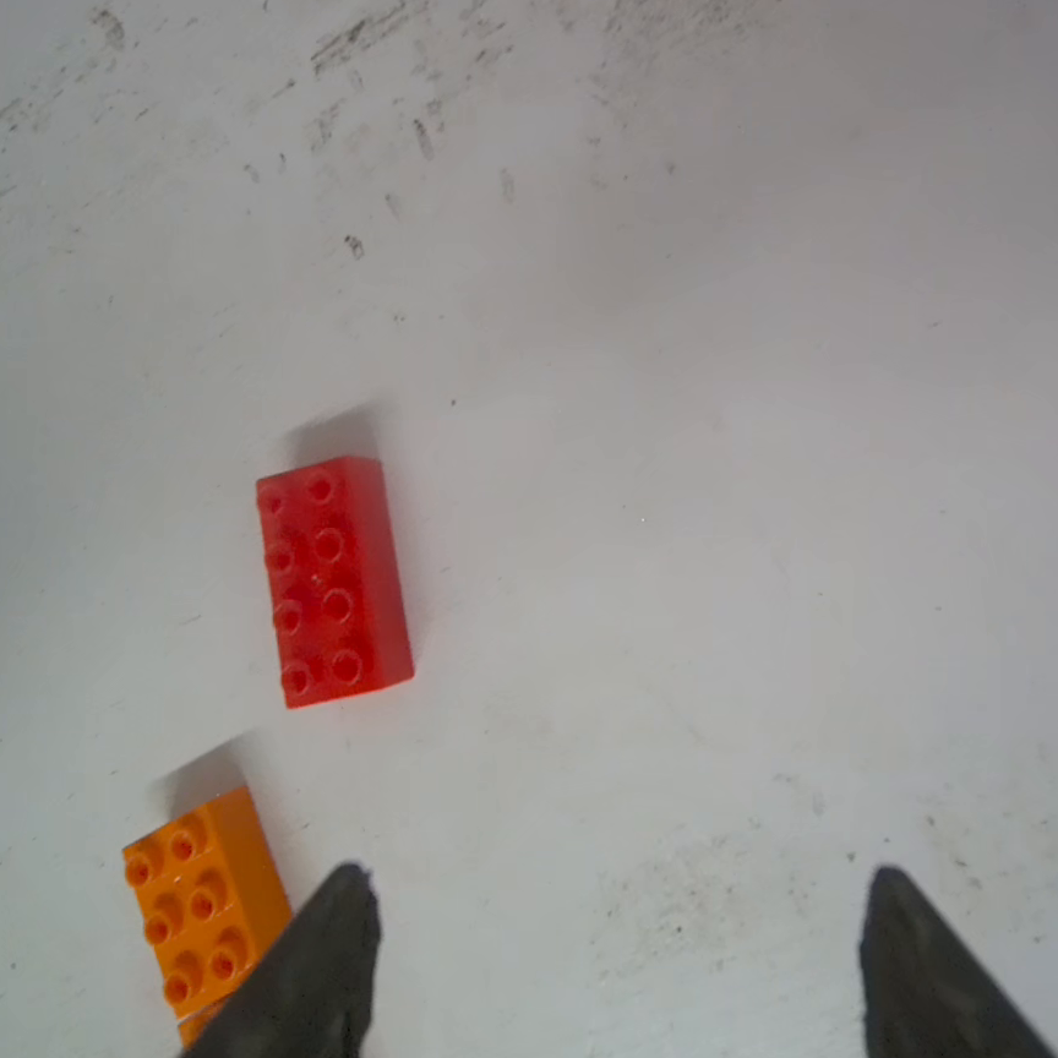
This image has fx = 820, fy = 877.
Should the camera swing right or left to bring the red lego brick at (x=338, y=615) toward the centre of the view?
left
If a hook dragged the red lego brick at (x=338, y=615) horizontally until it reached the nearer side edge of the picture, would it move right or left?
left
Which side border of the image, left or right, has less space between it and the orange lego brick at (x=198, y=870)?
left
Which border of the image, right or left, is nearer to the orange lego brick at (x=198, y=870)?
left
